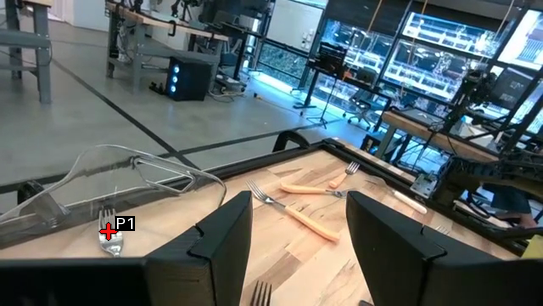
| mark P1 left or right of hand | Left |
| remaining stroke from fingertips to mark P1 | 19 cm |
